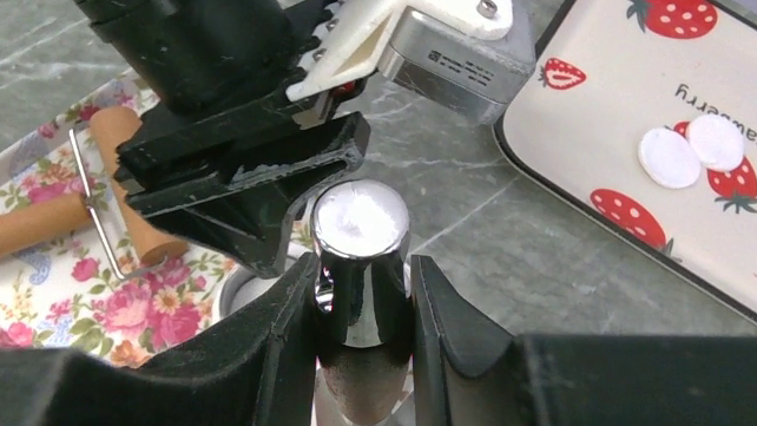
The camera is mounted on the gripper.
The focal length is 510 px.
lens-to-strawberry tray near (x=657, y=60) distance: 18 inches
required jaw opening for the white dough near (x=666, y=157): 2 inches
